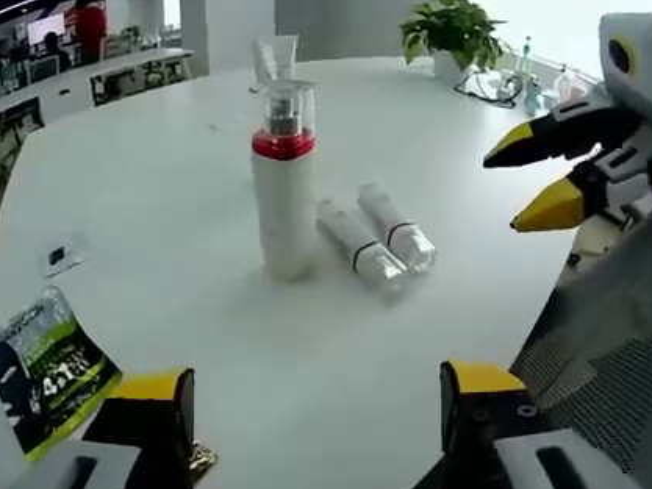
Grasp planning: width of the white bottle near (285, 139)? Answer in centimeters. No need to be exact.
approx. 4 cm

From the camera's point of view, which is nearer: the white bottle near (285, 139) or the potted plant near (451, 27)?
the white bottle

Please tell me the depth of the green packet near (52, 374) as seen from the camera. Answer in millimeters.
approx. 182 mm

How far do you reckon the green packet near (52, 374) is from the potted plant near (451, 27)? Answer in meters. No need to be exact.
approx. 1.25 m

